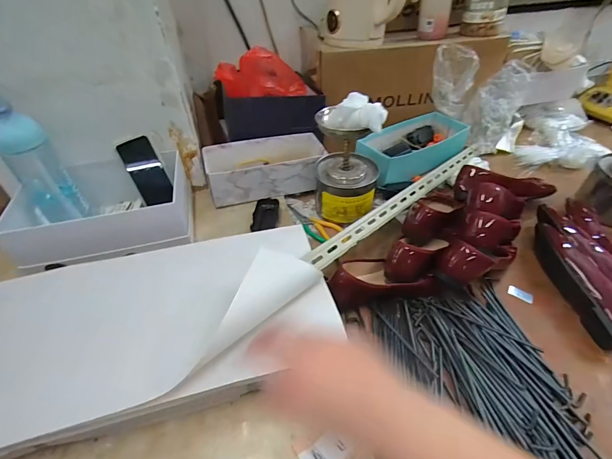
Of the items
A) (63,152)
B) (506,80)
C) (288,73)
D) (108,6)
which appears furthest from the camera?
(506,80)

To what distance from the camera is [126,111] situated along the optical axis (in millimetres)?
644

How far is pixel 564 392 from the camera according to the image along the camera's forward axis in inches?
18.67

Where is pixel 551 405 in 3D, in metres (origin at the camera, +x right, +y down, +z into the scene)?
(0.341, 0.245, 0.459)

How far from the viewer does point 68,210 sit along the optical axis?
682 millimetres

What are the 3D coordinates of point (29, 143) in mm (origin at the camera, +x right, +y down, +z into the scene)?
(-491, -153, 589)

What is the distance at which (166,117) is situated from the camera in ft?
2.212

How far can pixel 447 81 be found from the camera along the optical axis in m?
0.818

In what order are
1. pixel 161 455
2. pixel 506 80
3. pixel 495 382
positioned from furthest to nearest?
pixel 506 80
pixel 495 382
pixel 161 455

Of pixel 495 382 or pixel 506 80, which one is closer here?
pixel 495 382

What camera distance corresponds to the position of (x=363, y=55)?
3.139 ft

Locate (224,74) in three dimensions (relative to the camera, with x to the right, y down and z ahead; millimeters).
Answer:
(-172, -329, 702)

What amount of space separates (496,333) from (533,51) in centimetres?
79.8

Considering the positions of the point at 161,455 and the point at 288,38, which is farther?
the point at 288,38

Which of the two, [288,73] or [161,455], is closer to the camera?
[161,455]

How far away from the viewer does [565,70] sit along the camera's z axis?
90.7cm

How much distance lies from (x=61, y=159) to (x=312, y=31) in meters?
0.717

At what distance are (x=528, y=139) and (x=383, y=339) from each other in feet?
2.673

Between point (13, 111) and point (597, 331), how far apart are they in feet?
3.327

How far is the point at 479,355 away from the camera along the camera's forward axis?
504mm

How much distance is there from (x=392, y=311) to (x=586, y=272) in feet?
1.120

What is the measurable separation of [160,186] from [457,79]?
2.571 ft

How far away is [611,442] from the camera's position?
1.462ft
